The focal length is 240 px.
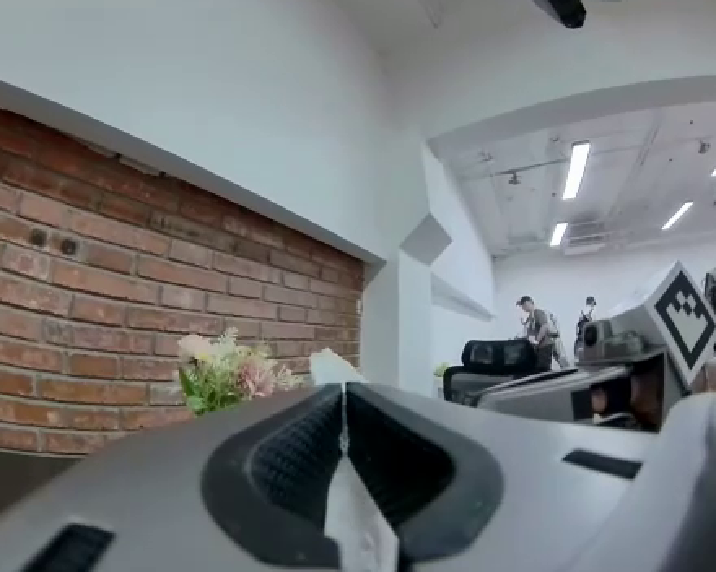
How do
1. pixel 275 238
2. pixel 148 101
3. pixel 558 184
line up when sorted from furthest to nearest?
pixel 558 184, pixel 275 238, pixel 148 101

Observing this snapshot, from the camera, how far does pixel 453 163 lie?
8.920 feet

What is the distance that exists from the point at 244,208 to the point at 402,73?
1.58 metres

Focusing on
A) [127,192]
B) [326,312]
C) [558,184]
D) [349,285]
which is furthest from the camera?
[558,184]

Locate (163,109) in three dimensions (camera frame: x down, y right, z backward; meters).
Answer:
(-0.370, -0.405, -0.351)

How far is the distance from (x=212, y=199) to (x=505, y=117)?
1.38 metres

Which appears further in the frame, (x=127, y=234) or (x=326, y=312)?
(x=326, y=312)

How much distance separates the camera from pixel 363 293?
3.825 feet

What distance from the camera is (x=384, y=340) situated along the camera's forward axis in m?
1.07

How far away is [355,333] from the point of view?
1102mm

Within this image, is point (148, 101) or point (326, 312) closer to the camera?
point (148, 101)

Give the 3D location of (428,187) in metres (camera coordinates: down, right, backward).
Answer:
(-0.459, 0.338, -1.087)

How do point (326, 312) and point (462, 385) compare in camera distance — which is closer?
point (326, 312)

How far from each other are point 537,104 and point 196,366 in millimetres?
1596

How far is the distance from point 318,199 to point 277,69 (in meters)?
0.48

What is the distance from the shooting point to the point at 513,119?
1007mm

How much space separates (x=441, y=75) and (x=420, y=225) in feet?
3.51

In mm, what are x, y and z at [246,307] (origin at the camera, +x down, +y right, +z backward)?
(67, -321, -668)

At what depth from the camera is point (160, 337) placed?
0.46 m

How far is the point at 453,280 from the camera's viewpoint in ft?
6.85

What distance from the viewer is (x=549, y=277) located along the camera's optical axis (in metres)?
4.27

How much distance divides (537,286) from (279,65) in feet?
17.64

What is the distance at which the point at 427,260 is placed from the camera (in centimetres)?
137.4
